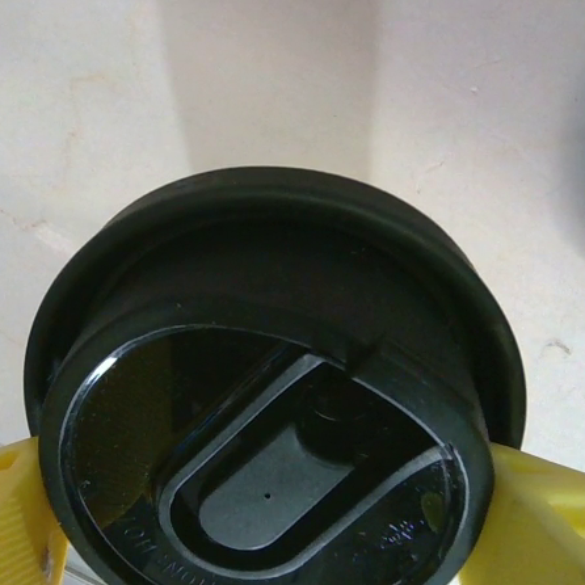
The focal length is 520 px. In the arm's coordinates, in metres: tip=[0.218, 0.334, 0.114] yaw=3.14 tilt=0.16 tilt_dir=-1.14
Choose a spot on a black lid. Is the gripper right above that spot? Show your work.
Black lid: at (272, 402)
Where the gripper would land: (263, 467)
Gap right in the picture ~ 0.001 m
Gap up in the picture ~ 0.019 m
Picture right, in the arm's axes = (cos(yaw), sin(yaw)) = (cos(3.14), sin(3.14)) = (-1.000, 0.002)
Picture up, in the arm's axes = (-sin(yaw), cos(yaw)) = (-0.002, -1.000)
Move = gap right * picture right + gap up * picture up = 0.001 * (-1.000, 0.002) + 0.019 * (-0.002, -1.000) = (-0.001, -0.019) m
New position = tip + move = (0.218, 0.334) + (-0.001, -0.019) = (0.217, 0.315) m
Length of the move = sqrt((-0.001)**2 + (-0.019)**2) = 0.019 m
Lined up (within 0.02 m)? 0.019 < 0.02, so yes
